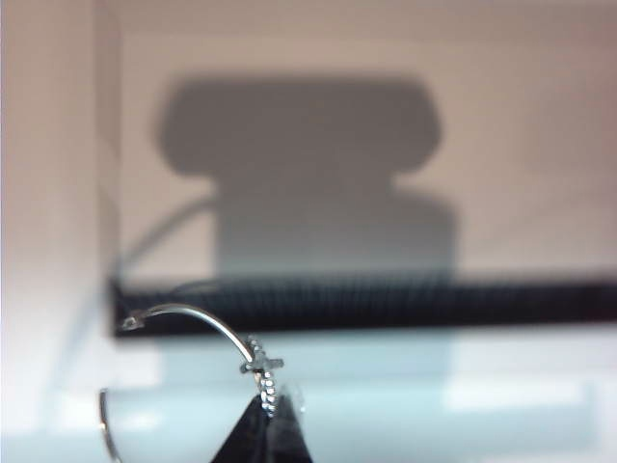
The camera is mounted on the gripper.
Prompt: What's the z-distance of the surface at column 381, row 371 from the camera?
Response: 0.139 meters

Prompt: I'd like the distance from the camera to the earring at column 260, row 365.
Response: 0.135 meters

Prompt: Between the surface at column 527, row 202 and the earring at column 260, row 365, how far is it?
Response: 0.102 meters

Prompt: What's the camera depth reading for the surface at column 335, row 51?
Response: 0.145 meters

